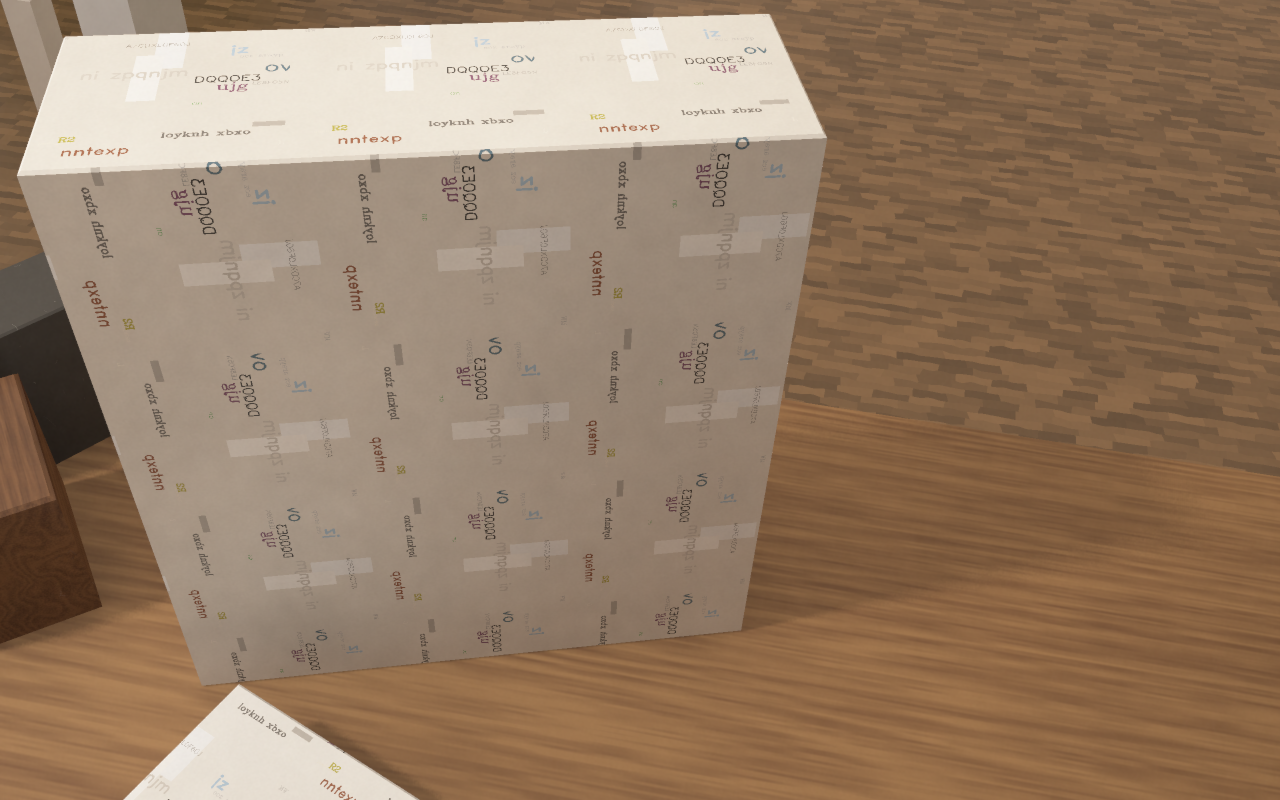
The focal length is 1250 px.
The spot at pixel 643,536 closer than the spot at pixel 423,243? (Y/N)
N
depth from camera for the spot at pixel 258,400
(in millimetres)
approximately 332 mm
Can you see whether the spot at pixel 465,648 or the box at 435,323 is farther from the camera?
the spot at pixel 465,648
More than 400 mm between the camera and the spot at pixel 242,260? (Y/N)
N
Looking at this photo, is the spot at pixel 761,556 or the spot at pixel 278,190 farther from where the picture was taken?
the spot at pixel 761,556
